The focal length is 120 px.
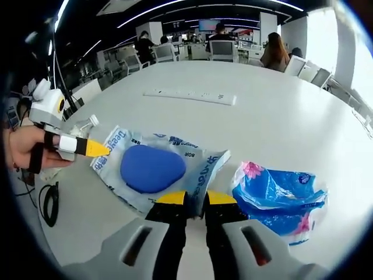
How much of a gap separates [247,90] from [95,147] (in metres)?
0.422

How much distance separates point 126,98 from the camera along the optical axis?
0.391 m

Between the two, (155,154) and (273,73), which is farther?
(273,73)

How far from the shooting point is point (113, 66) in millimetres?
3360

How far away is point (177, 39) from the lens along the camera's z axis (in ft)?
8.753

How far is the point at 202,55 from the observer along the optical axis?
4388 millimetres

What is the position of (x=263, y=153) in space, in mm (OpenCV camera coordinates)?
(116, 28, 177)

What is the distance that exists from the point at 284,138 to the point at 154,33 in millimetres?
5886

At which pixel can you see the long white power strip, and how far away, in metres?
[190,96], 0.334 metres

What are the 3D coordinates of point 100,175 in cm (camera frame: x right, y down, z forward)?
(-15.5, 6.6, 15.4)

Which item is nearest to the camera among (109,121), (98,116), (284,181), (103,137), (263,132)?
(284,181)

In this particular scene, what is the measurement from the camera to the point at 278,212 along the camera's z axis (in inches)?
3.49

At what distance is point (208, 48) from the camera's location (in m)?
1.944

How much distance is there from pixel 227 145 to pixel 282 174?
0.337 ft

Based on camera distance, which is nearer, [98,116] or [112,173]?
[112,173]

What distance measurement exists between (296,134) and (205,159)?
0.213 m

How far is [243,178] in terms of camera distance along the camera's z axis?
135mm

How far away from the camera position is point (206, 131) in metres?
0.226
